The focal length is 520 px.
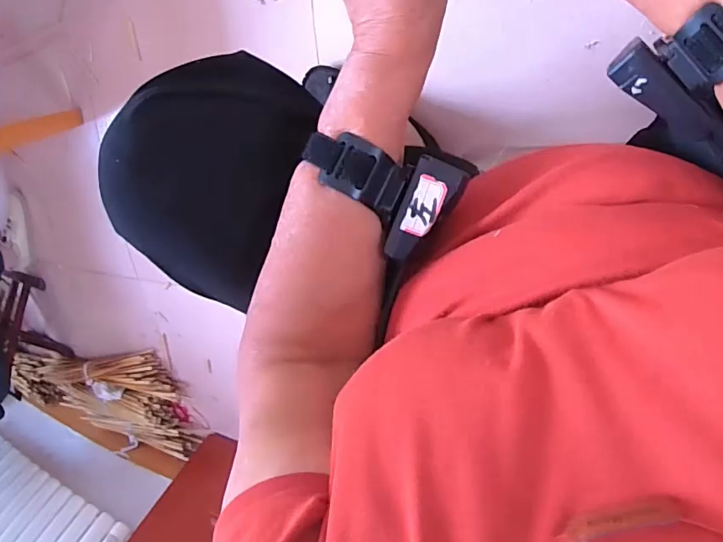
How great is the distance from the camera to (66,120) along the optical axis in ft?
3.368

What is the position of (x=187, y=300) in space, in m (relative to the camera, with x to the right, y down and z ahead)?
(-0.388, 0.077, 1.097)

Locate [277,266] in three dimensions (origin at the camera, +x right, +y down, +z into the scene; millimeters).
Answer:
(-55, -1, 333)

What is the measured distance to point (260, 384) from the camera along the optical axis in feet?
0.989

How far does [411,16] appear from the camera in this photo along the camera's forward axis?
11.57 inches

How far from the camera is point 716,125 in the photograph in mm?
230

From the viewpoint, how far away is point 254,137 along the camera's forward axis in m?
0.394

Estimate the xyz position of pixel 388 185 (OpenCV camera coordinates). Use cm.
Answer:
(1.7, -5.5, 33.0)

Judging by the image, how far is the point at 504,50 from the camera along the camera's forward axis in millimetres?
615

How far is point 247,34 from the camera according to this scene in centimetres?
75.2

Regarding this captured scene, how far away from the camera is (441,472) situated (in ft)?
0.621

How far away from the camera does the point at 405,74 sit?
312mm
